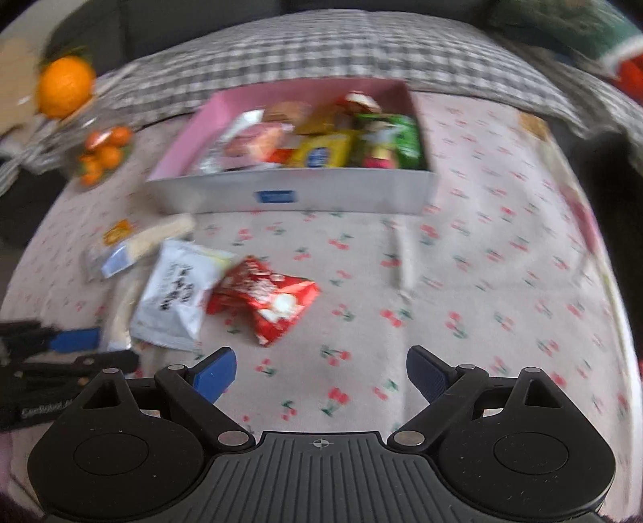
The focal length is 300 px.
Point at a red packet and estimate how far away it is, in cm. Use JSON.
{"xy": [277, 298], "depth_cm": 18.0}
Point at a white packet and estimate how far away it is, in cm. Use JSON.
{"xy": [170, 311], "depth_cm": 18.7}
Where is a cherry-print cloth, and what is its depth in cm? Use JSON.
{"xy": [494, 280], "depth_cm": 19.5}
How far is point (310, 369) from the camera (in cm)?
17.8
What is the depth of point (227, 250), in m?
0.236
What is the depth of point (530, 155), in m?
0.273
